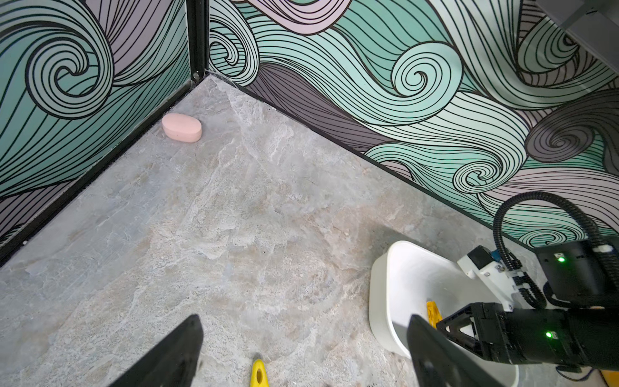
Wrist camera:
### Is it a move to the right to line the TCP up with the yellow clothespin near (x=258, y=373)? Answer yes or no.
no

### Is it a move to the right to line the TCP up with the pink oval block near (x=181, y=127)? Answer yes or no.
no

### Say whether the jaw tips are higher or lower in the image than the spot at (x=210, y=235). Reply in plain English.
In the image, the jaw tips appear lower than the spot at (x=210, y=235).

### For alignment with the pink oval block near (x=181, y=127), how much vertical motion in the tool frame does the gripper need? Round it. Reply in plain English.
Roughly 2 cm up.

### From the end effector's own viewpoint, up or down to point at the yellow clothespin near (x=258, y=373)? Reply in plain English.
Go down.

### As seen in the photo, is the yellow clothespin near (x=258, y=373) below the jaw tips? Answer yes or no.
Yes.

